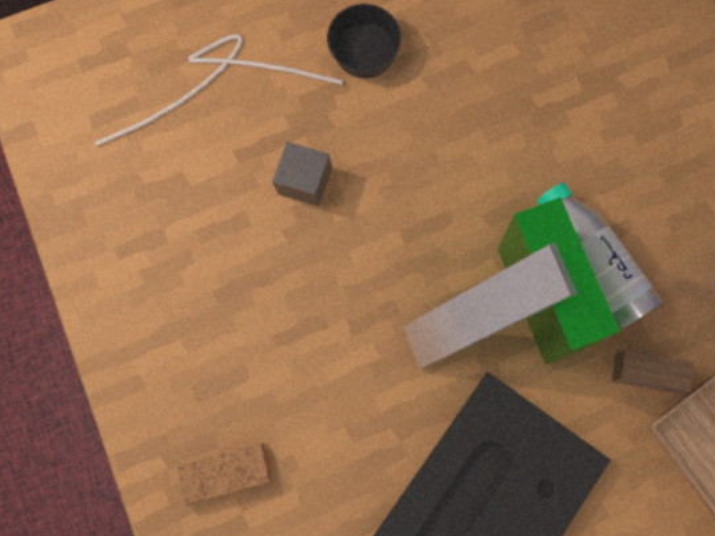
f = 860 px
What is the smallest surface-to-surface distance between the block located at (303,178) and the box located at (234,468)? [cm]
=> Roughly 21.2 cm
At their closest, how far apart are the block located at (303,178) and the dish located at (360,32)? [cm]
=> Roughly 8.6 cm
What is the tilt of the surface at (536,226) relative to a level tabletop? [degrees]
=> Roughly 0 degrees
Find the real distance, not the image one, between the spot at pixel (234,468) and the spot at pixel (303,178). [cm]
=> Roughly 25.0 cm
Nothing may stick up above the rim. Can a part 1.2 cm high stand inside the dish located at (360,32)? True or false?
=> True
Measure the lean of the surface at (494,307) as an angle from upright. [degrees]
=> Roughly 39 degrees
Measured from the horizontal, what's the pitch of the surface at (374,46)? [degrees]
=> Roughly 0 degrees
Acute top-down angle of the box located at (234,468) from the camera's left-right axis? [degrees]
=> Roughly 14 degrees
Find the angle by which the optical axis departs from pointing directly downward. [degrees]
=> Roughly 12 degrees
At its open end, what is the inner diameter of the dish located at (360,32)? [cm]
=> Roughly 6.5 cm
